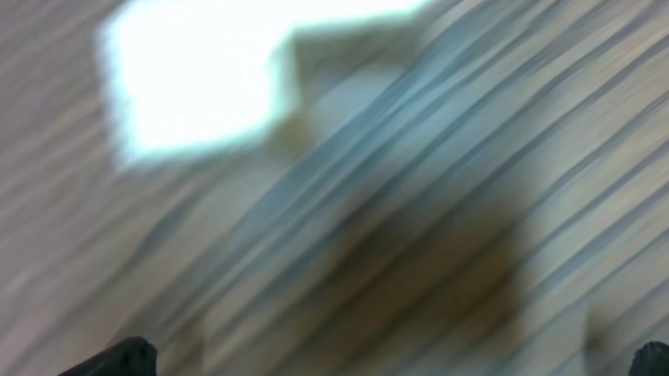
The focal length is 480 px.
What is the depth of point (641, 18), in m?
0.121
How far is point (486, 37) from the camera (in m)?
0.120
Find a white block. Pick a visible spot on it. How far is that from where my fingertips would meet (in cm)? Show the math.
Where the fingertips would meet: pixel (404, 365), depth ≈ 9.5 cm
White block: pixel (193, 41), depth ≈ 12.0 cm
Ahead = object depth - fingertip depth = 12.0 - 9.5 = 2.5 cm
Right of the fingertips ≈ -5.3 cm
Down from the fingertips ≈ -7.3 cm
Straight-line distance = √(ahead² + right² + down²) = √(2.5² + (-5.3)² + (-7.3)²) = 9.4 cm
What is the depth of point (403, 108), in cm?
12.0
